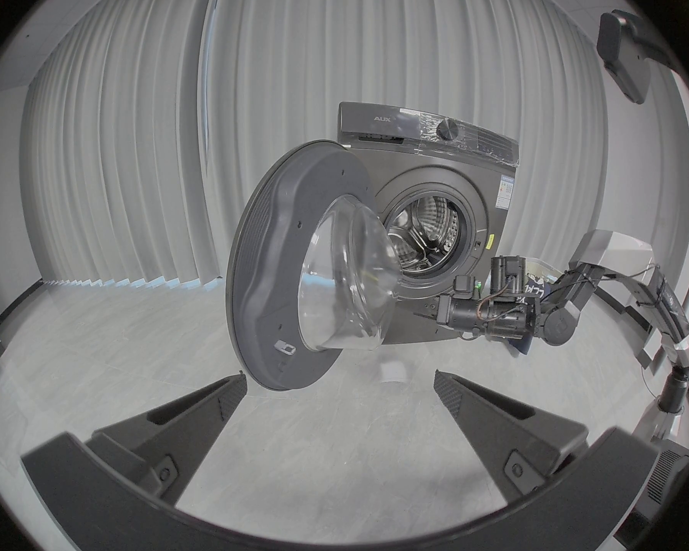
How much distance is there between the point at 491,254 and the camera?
0.642 meters

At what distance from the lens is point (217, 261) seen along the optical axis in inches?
45.98

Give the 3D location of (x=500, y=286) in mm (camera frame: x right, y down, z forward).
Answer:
(224, 15, 245)

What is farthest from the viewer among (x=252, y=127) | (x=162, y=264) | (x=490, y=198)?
(x=162, y=264)

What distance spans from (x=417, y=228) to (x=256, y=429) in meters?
1.002

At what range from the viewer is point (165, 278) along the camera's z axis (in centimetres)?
110.3

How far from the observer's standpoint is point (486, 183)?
0.521m

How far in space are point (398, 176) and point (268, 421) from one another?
82.5 cm

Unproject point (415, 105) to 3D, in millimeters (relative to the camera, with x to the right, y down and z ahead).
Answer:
(372, -870, 803)

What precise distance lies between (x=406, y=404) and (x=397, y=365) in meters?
0.166

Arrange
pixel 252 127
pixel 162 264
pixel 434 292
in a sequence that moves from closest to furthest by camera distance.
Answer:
pixel 434 292 < pixel 252 127 < pixel 162 264

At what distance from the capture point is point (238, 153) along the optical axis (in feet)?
2.914

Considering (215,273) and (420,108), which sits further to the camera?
(215,273)

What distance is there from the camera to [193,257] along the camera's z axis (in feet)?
3.538

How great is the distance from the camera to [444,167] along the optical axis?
0.504 metres

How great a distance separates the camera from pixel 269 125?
0.816 metres

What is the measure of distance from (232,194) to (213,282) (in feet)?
2.035

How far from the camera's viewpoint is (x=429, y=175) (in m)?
0.517

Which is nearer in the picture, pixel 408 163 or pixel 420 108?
pixel 408 163

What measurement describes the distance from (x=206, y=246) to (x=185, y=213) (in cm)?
24.7

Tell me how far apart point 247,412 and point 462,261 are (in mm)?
891

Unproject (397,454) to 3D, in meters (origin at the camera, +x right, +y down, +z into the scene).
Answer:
(0.156, 0.510, 0.442)

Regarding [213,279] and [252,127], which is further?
[213,279]
